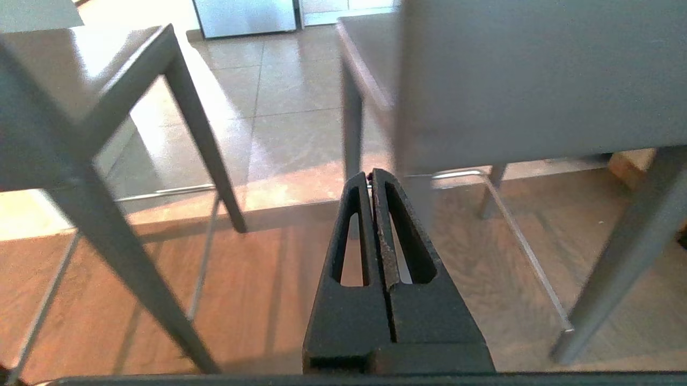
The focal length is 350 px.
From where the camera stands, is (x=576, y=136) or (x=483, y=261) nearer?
(x=576, y=136)

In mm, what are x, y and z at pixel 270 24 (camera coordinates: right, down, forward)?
(-491, -1103, 2243)

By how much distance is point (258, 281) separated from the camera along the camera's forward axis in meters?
0.867

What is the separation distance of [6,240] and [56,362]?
482 mm

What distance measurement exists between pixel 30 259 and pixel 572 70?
48.20 inches

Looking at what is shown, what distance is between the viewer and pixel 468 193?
1.066 meters

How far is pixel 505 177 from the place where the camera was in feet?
3.636

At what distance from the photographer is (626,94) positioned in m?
0.291

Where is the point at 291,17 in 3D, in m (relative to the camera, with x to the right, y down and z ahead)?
(-0.355, -1.142, 2.224)

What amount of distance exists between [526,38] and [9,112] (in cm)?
43.2

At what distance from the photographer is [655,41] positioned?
0.261 m

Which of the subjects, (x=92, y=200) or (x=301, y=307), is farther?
(x=301, y=307)

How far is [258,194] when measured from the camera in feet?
3.597

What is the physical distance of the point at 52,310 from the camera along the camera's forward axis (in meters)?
0.804

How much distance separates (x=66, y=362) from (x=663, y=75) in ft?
3.482

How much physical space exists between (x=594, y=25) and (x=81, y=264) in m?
1.124

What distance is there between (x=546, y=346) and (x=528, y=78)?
680 millimetres

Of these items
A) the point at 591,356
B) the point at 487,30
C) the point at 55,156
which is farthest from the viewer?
the point at 591,356

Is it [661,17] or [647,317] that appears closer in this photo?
[661,17]

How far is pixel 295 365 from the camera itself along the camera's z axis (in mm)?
726

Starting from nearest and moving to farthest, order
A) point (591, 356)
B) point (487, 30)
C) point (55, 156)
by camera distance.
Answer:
1. point (487, 30)
2. point (55, 156)
3. point (591, 356)

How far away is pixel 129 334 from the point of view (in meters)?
0.764

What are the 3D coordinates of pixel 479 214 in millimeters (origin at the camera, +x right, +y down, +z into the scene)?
(385, 58, 1004)
